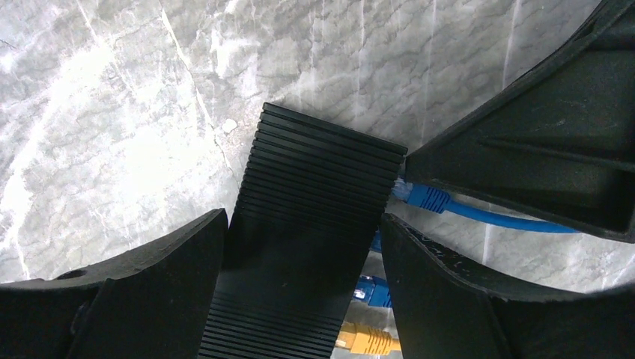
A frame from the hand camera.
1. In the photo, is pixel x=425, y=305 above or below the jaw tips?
below
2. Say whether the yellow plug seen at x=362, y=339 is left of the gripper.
nope
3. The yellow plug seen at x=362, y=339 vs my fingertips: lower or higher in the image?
lower
